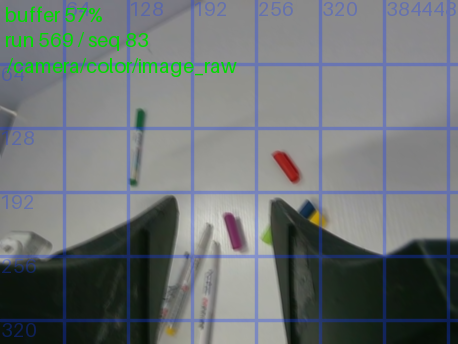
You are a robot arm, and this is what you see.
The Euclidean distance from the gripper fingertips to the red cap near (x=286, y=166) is 18 cm.
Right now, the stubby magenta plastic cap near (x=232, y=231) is 18 cm from the gripper tips.
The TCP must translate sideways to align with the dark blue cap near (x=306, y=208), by 8 cm right.
